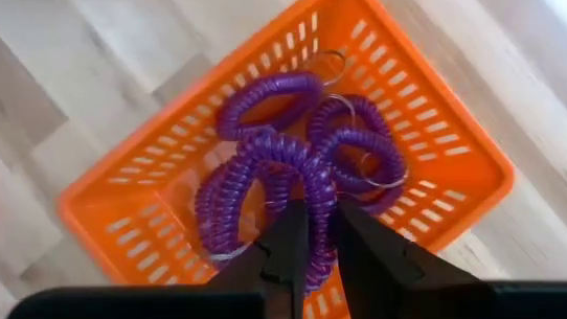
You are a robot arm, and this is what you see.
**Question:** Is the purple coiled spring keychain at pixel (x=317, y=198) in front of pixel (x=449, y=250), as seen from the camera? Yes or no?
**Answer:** yes

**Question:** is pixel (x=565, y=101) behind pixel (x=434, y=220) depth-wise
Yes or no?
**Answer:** yes

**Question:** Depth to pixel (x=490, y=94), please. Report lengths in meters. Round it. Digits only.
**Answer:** 0.19

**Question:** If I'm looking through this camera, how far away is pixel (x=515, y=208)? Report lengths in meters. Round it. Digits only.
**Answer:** 0.19

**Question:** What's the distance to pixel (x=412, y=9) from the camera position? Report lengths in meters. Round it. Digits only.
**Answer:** 0.19

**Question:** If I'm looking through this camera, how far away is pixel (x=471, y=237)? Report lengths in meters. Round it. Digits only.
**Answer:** 0.19

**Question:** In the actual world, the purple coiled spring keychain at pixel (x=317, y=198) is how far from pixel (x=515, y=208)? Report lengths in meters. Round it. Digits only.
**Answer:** 0.15

